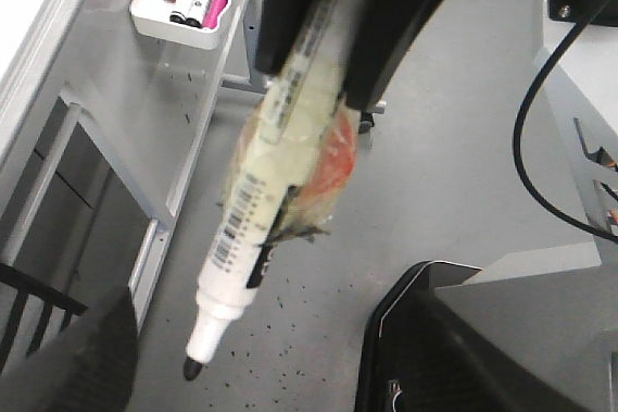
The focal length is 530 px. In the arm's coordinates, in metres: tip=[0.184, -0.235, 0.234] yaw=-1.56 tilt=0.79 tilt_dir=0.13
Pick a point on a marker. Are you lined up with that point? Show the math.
Marker: pixel (254, 223)
Spot straight below the gripper: (310, 409)
Offset right in the image ≈ -0.004 m
Offset up in the image ≈ 0.022 m
Image right, in the arm's axes = (cos(yaw), sin(yaw)) = (cos(-1.56), sin(-1.56)) = (0.011, -1.000)
Image up, in the arm's axes = (-sin(yaw), cos(yaw)) = (1.000, 0.011)
Move = offset right × image right + offset up × image up = -0.004 × (0.011, -1.000) + 0.022 × (1.000, 0.011) = (0.022, 0.004) m
Goal = tip + move = (0.184, -0.235) + (0.022, 0.004) = (0.206, -0.231) m
Length of the move = √(0.022² + 0.004²) = 0.022 m
Lined up (within 0.02 m)? 0.022 ≥ 0.02, so no
